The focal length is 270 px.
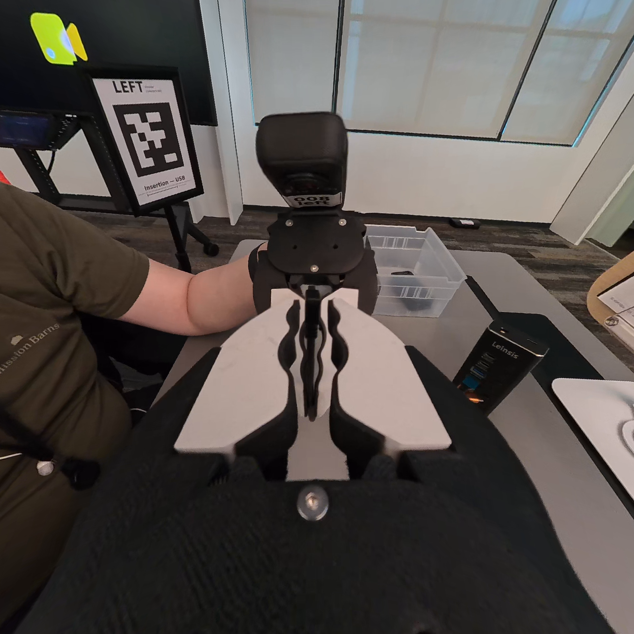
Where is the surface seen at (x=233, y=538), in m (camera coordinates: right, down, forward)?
(-0.014, 0.038, 0.046)

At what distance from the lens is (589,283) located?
6.851ft

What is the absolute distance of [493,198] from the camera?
9.050ft

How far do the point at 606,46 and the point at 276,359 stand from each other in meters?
3.705

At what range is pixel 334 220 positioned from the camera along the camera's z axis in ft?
0.658

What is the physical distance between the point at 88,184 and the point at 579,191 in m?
4.741

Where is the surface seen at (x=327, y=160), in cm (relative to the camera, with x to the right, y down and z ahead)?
(0.5, -7.2, 12.3)

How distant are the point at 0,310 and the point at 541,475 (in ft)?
2.066

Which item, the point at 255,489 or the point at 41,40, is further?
the point at 41,40

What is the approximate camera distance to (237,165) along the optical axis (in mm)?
2558

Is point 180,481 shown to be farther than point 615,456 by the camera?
No

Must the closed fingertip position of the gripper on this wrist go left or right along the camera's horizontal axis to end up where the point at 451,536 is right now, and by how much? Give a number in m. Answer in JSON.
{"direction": "right", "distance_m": 0.024}

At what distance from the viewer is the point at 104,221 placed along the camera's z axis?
8.089 feet

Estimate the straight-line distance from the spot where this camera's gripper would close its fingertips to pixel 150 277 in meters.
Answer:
0.353

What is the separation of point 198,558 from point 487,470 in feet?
0.194

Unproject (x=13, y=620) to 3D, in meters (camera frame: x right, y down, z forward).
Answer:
(-0.338, 0.338, 0.296)

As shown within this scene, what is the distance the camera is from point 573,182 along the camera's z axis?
264.1cm

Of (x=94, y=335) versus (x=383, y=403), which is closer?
(x=383, y=403)

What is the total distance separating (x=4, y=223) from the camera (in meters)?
0.275

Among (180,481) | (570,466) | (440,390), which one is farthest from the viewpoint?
(570,466)

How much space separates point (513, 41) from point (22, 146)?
10.779ft

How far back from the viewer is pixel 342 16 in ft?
6.609

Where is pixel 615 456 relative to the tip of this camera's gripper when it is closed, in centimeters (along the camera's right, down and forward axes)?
(37.9, 18.4, 19.2)

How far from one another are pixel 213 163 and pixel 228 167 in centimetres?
16.6

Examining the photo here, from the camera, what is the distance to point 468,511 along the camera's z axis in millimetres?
49

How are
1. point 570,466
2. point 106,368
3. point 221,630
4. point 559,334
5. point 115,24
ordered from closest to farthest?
point 221,630 → point 570,466 → point 559,334 → point 106,368 → point 115,24

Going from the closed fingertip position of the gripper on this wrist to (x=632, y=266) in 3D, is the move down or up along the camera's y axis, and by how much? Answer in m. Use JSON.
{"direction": "up", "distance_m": 0.057}
